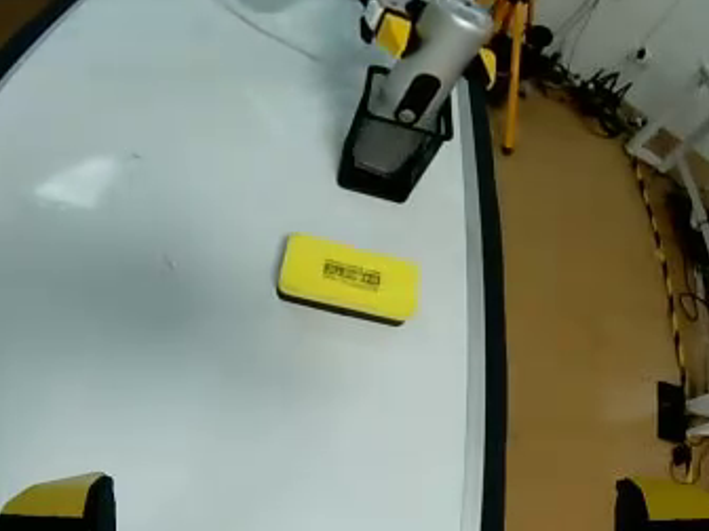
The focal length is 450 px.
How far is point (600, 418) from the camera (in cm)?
133.4
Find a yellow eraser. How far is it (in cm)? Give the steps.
Position in the image: (323, 272)
Edge pixels: (281, 263), (416, 297)
Size in pixels = sqrt((416 - 281)^2 + (297 - 263)^2) = 139 px
Physical size: about 10.9 cm
Depth = focal length * physical size / size in pixels = 450 * 10.9 / 139 = 35.3 cm
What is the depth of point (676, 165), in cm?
219.8
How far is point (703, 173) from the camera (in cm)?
249.1
